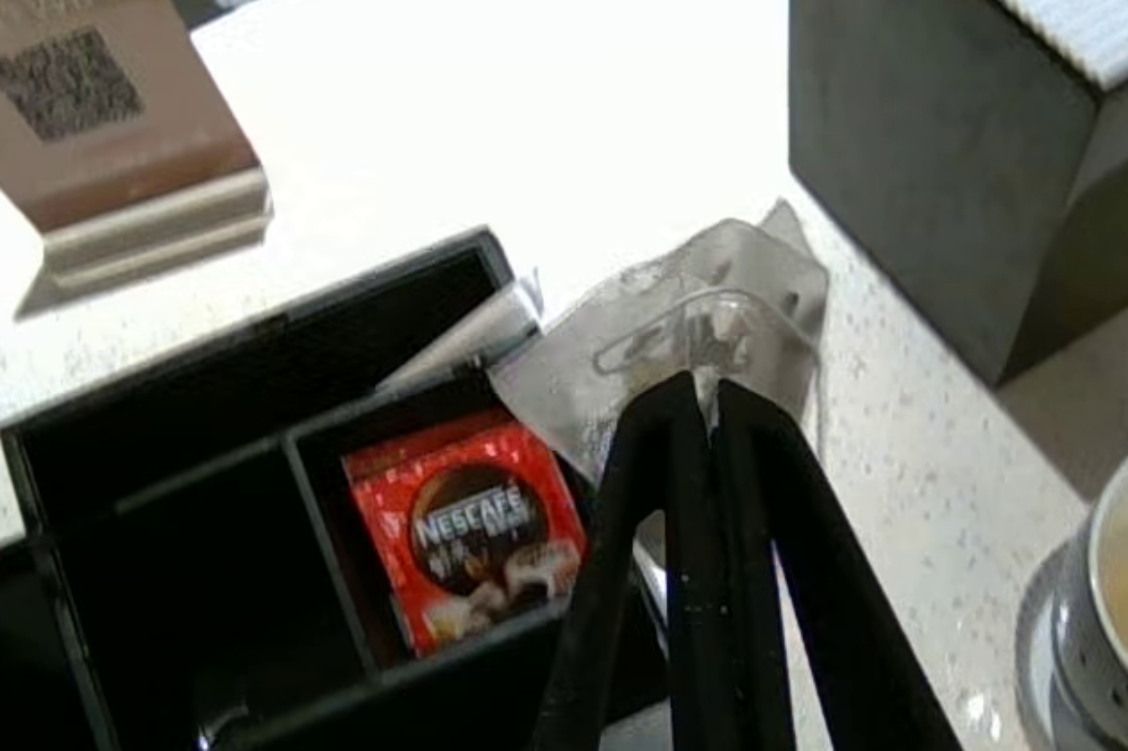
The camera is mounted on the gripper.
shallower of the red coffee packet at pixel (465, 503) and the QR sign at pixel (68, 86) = the red coffee packet
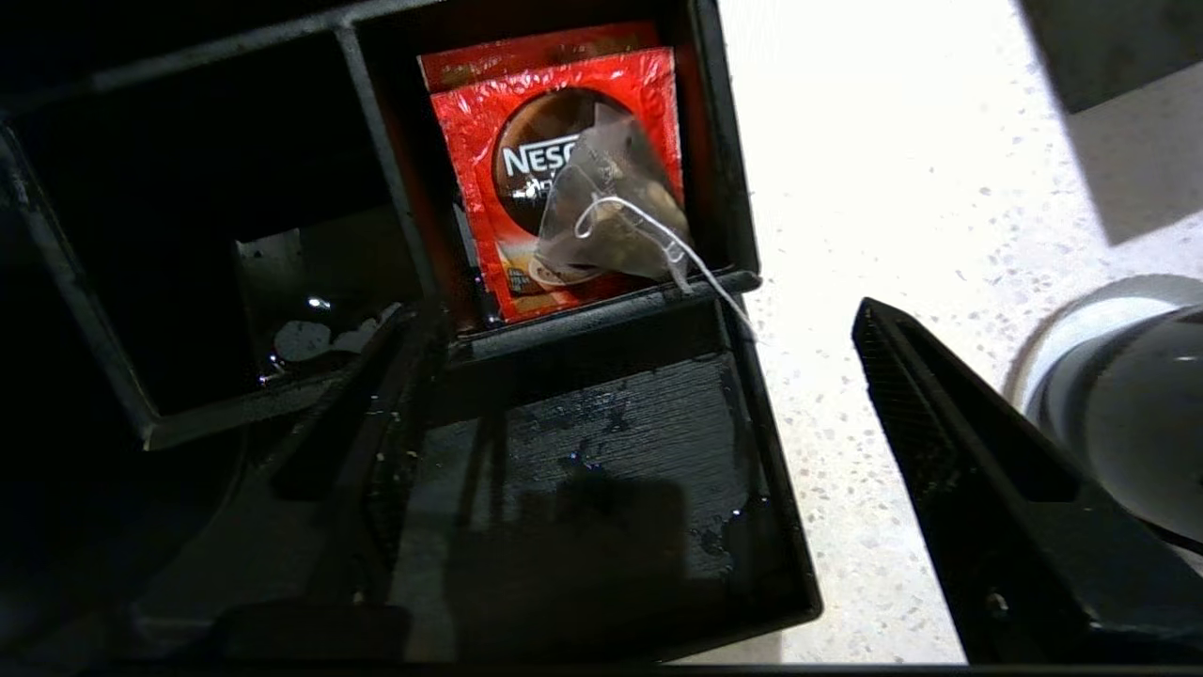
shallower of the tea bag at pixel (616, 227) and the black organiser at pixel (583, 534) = the tea bag
